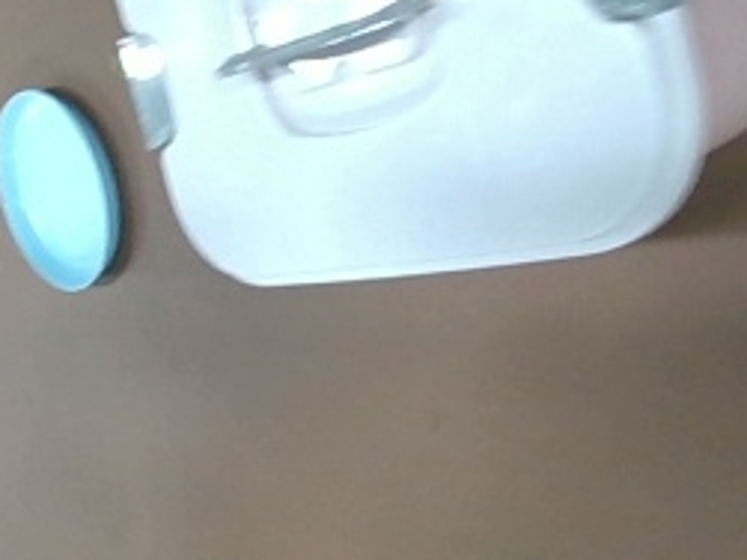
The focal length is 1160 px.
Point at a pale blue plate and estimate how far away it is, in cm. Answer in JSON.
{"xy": [58, 192], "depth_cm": 102.9}
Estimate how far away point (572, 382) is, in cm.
68.1
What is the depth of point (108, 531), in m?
1.18
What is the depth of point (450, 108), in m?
0.49
